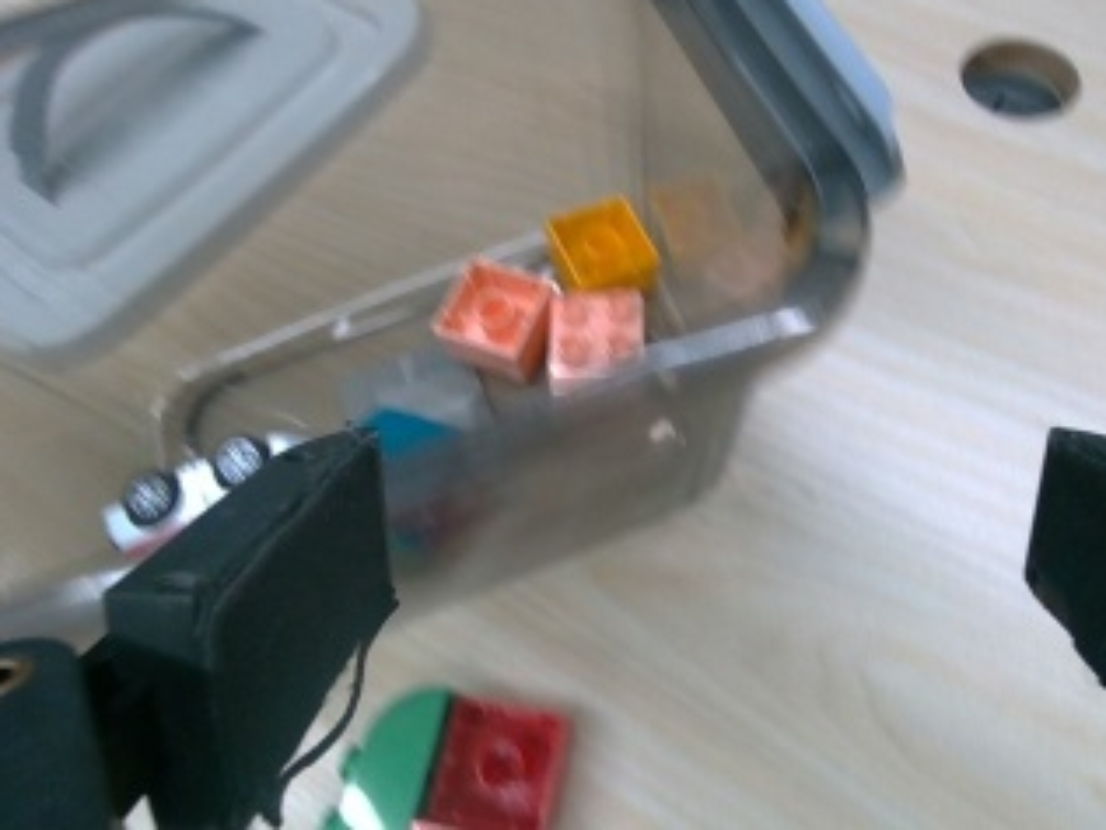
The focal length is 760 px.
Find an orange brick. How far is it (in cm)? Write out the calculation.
Pixel: (491, 313)
Edge pixels: (478, 367), (513, 272)
Size in pixels = sqrt((513 - 478)^2 + (367 - 272)^2) = 101 px
True size ≈ 3.6 cm
Depth = focal length * true size / size in pixels = 760 * 3.6 / 101 = 27.1 cm
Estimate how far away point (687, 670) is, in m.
0.233
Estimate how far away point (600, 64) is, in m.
0.353
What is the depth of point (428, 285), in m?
0.302
